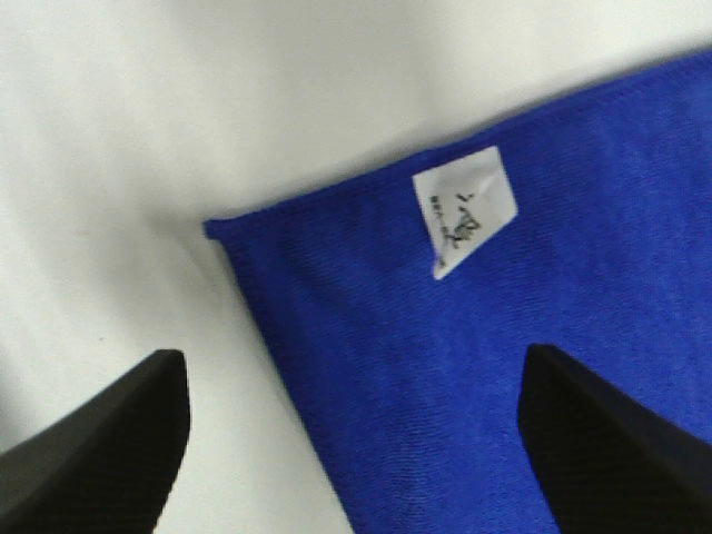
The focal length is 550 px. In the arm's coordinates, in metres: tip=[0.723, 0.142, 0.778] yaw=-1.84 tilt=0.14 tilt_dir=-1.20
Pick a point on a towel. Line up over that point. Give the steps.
Towel: at (398, 361)
Where the gripper would land: (334, 303)
Gap right in the picture ≈ 0.021 m
Gap up in the picture ≈ -0.020 m
Picture right, in the arm's axes = (cos(yaw), sin(yaw)) = (cos(-1.84), sin(-1.84)) = (-0.266, -0.964)
Picture up, in the arm's axes = (-sin(yaw), cos(yaw)) = (0.964, -0.266)
Move = gap right × picture right + gap up × picture up = 0.021 × (-0.266, -0.964) + (-0.020) × (0.964, -0.266) = (-0.025, -0.015) m
New position = tip + move = (0.723, 0.142) + (-0.025, -0.015) = (0.698, 0.127) m
Distance to move = √((-0.025)² + (-0.015)²) = 0.029 m
Lined up before moving (within 0.02 m)? 0.029 ≥ 0.02, so no
